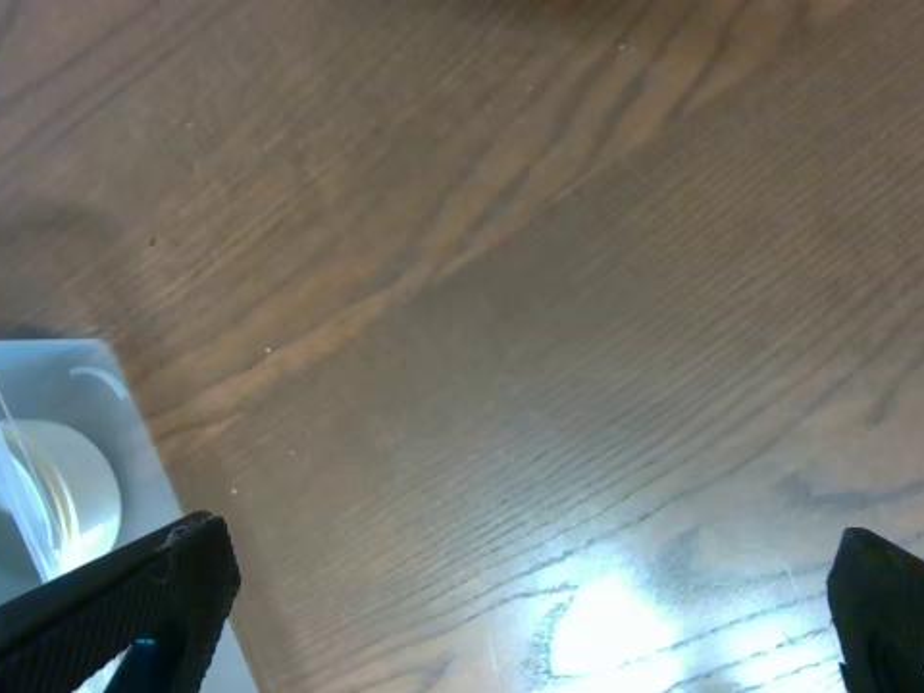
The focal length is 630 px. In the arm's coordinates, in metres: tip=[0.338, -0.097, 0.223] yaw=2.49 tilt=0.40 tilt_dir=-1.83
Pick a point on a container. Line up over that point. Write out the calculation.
Container: pixel (39, 474)
Where the gripper would land: (596, 383)
Gap right in the image: about -0.243 m
Gap up in the image: about -0.037 m
Image right, in the arm's axes = (cos(yaw), sin(yaw)) = (cos(2.49), sin(2.49)) = (-0.795, 0.606)
Image up, in the arm's axes = (-sin(yaw), cos(yaw)) = (-0.606, -0.795)
Move = gap right * image right + gap up * image up = -0.243 * (-0.795, 0.606) + (-0.037) * (-0.606, -0.795) = (0.216, -0.118) m
Target = tip + move = (0.338, -0.097) + (0.216, -0.118) = (0.554, -0.215) m
Distance to move = sqrt(0.216^2 + (-0.118)^2) = 0.246 m
Lined up before the move (within 0.02 m)? 0.246 >= 0.02, so no
